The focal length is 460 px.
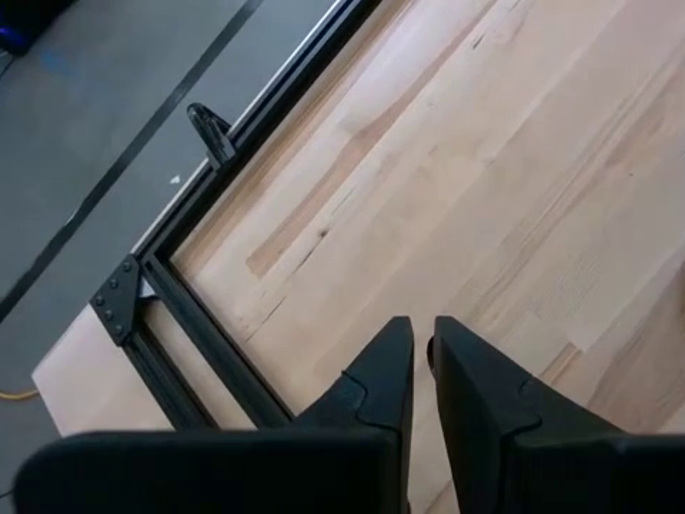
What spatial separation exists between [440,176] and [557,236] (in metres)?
0.099

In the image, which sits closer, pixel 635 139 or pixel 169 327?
pixel 635 139

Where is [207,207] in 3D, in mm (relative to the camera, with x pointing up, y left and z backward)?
(46, 124, -443)

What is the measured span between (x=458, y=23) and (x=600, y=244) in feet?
0.720

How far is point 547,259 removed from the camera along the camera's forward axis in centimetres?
30.3

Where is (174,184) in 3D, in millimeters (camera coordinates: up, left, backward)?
(262, 604, -1740)

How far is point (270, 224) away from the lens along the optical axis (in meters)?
0.411

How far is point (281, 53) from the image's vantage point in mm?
1677

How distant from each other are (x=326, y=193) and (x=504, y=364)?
327 mm

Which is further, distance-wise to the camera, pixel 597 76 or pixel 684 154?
pixel 597 76

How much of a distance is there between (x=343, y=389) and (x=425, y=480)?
27.1cm

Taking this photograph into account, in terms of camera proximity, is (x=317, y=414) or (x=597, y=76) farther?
(x=597, y=76)

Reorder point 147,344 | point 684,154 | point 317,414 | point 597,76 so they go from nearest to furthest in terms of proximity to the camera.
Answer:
point 317,414 → point 684,154 → point 597,76 → point 147,344

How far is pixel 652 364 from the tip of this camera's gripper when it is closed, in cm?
23.0

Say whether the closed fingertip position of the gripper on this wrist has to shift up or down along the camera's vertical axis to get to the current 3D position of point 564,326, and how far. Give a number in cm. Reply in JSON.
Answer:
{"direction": "down", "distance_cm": 2.5}

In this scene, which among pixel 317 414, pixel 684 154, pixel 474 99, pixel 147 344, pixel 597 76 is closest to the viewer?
pixel 317 414

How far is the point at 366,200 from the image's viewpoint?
1.230 feet

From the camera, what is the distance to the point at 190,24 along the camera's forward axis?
6.343 ft

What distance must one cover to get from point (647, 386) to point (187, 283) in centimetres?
37.0

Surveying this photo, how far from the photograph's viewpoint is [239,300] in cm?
40.5

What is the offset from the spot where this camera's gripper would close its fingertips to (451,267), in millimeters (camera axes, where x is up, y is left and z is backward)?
(12, -59, -223)

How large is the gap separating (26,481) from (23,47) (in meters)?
3.009

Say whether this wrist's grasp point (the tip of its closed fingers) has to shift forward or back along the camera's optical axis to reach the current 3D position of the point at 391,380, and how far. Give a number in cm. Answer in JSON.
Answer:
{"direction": "back", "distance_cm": 3.5}

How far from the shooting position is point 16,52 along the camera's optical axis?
241.5cm

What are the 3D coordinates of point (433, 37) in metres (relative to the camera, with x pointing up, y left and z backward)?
(0.186, -0.077, -0.386)

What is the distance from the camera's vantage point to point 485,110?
34.9 centimetres

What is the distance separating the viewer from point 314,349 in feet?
1.190
